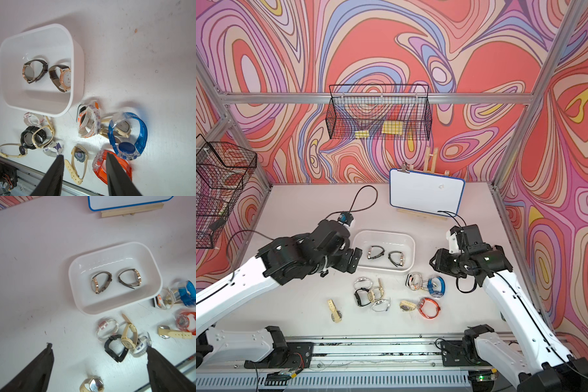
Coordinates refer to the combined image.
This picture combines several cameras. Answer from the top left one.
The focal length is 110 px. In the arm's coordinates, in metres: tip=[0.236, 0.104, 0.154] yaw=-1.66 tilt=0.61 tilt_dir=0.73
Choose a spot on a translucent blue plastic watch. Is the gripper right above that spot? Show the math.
Translucent blue plastic watch: pixel (142, 130)
Spot straight below the gripper: (116, 126)
Gap right in the image ≈ 0.040 m
Gap up in the image ≈ -0.011 m
Image right, in the arm's axes = (cos(yaw), sin(yaw)) = (cos(-1.66), sin(-1.66)) = (-0.089, -0.996)
Image up, in the arm's axes = (-sin(yaw), cos(yaw)) = (0.996, -0.089)
Move = gap right × image right + gap up × image up = 0.040 × (-0.089, -0.996) + (-0.011) × (0.996, -0.089) = (-0.015, -0.039) m
New position = tip + move = (0.236, 0.104) + (-0.015, -0.039) = (0.221, 0.065) m
Length of the move = √((-0.015)² + (-0.039)²) = 0.042 m
Lined up (within 0.02 m)? 0.042 ≥ 0.02, so no
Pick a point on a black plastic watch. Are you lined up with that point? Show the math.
Black plastic watch: pixel (27, 141)
Spot straight below the gripper: (116, 126)
Gap right in the image ≈ -0.267 m
Gap up in the image ≈ -0.087 m
Image right, in the arm's axes = (cos(yaw), sin(yaw)) = (cos(-1.66), sin(-1.66)) = (-0.089, -0.996)
Image up, in the arm's axes = (-sin(yaw), cos(yaw)) = (0.996, -0.089)
Move = gap right × image right + gap up × image up = -0.267 × (-0.089, -0.996) + (-0.087) × (0.996, -0.089) = (-0.063, 0.274) m
New position = tip + move = (0.236, 0.104) + (-0.063, 0.274) = (0.173, 0.378) m
Length of the move = √((-0.063)² + 0.274²) = 0.281 m
Lined up (within 0.02 m)? 0.281 ≥ 0.02, so no
